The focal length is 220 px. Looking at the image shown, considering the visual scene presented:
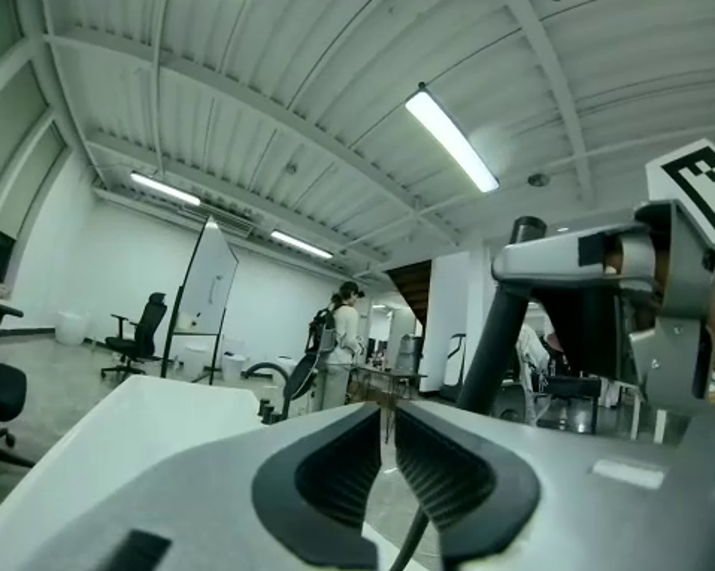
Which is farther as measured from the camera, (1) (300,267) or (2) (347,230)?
(1) (300,267)

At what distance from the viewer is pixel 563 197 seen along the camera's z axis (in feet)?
6.47

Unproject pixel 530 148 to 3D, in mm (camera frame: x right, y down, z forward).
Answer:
(1604, -1344, 1594)

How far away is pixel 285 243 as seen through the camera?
475.1 cm

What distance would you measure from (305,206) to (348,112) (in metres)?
1.81

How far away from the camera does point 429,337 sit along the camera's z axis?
3.47m

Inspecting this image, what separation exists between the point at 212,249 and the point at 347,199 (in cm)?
194.2

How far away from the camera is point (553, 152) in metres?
1.53

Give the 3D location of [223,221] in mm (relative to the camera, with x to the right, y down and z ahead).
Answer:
(-2386, -1136, 3695)

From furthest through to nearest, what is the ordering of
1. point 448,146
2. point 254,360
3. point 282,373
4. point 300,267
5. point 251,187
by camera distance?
point 300,267, point 254,360, point 251,187, point 448,146, point 282,373

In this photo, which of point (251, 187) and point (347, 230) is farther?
point (347, 230)

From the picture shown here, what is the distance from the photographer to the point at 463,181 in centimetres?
229.9

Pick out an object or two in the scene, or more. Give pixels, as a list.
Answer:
- hose (409,535)

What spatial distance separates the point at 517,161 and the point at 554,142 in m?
0.42

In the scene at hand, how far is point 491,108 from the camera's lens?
1.39 metres

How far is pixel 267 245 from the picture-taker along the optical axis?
4617 millimetres

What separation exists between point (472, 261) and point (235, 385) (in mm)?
4174

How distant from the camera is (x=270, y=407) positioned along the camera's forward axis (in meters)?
0.91
